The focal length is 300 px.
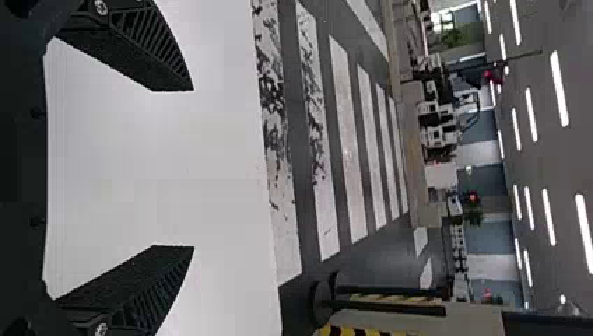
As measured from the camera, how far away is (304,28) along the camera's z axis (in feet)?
8.975

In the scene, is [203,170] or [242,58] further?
[242,58]

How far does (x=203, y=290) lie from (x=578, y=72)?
18.821ft

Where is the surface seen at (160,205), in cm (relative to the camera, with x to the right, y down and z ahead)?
(-18.9, 5.1, 40.5)

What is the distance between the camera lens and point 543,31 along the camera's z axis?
5363mm

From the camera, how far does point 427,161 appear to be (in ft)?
28.381

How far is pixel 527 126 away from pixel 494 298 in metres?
5.148

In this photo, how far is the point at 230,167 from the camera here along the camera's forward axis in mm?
536

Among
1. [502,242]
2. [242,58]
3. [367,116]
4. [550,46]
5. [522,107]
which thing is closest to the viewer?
[242,58]

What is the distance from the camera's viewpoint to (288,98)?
7.627 ft

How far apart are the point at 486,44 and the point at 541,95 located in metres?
7.493

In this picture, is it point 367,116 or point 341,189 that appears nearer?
point 341,189

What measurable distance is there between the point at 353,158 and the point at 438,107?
6.420 m

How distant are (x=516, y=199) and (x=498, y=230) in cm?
234.6

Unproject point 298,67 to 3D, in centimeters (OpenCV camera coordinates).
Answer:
(-2.3, -82.6, 253.9)

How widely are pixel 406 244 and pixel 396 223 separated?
0.737 metres

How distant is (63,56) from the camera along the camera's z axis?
32.7 cm

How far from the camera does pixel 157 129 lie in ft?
1.370

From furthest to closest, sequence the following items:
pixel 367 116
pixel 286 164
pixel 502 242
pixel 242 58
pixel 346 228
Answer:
1. pixel 502 242
2. pixel 367 116
3. pixel 346 228
4. pixel 286 164
5. pixel 242 58

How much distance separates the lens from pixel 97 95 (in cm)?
35.3

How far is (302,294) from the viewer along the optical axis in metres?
2.147

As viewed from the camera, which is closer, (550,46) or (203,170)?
(203,170)

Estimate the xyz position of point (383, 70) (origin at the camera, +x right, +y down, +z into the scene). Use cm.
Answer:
(154.1, -179.2, 565.7)
